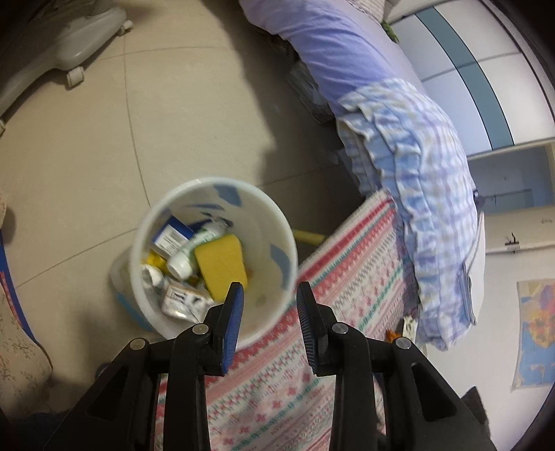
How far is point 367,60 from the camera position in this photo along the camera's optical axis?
374 millimetres

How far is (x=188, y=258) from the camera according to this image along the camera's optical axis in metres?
0.28

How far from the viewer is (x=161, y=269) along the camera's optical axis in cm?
32.0

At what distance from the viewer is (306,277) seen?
0.28 metres

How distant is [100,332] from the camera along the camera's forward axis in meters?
0.34

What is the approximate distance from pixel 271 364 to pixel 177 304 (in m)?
0.13

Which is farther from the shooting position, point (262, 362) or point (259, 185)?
point (259, 185)

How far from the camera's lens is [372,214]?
1.178 feet

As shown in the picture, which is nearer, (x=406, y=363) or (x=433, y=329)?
(x=406, y=363)

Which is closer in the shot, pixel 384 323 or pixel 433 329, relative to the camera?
pixel 384 323

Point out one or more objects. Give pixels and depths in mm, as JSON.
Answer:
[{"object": "yellow sponge", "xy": [220, 267], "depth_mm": 279}, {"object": "white bin", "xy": [278, 222], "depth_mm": 258}, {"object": "white bottle", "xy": [189, 252], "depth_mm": 283}]

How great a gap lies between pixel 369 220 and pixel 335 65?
420 mm

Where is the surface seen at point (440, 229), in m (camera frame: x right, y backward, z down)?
(0.354, -0.356, -0.011)

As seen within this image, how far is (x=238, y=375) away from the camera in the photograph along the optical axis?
0.20 meters

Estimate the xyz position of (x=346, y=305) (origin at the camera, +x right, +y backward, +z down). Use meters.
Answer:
(0.111, -0.298, 0.105)

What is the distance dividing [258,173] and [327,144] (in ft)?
1.27

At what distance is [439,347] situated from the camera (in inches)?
16.06

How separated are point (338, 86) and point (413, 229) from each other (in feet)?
1.29
